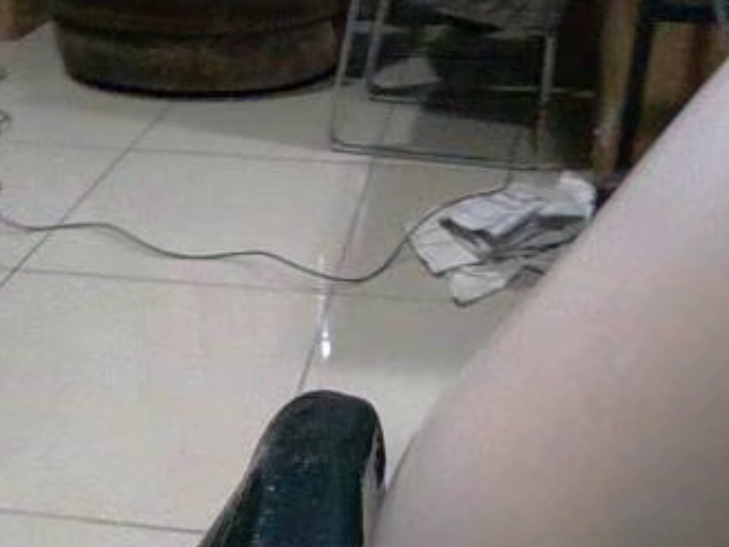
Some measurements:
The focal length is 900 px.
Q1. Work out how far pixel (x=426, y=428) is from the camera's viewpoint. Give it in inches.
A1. ~2.6 inches.

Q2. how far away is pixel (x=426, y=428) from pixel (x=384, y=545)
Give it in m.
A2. ~0.009 metres.

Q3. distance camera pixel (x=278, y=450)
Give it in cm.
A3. ~7.4 centimetres.

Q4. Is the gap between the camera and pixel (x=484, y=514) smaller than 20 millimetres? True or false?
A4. False.

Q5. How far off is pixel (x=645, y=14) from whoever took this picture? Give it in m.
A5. ~1.093 metres.

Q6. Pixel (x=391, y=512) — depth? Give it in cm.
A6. ~6.4 centimetres.

